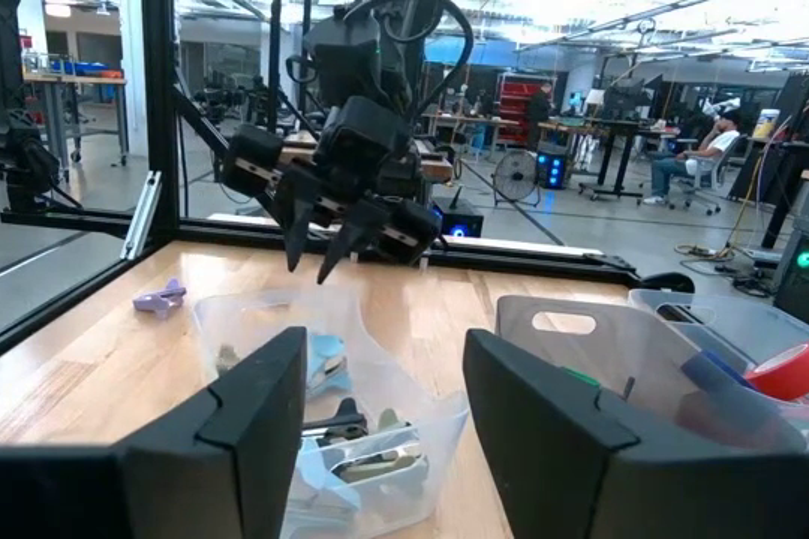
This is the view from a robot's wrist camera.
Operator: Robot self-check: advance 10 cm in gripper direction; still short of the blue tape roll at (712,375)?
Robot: Yes
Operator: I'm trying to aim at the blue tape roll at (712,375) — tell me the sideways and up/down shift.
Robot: 25.3 cm to the right, then 13.6 cm down
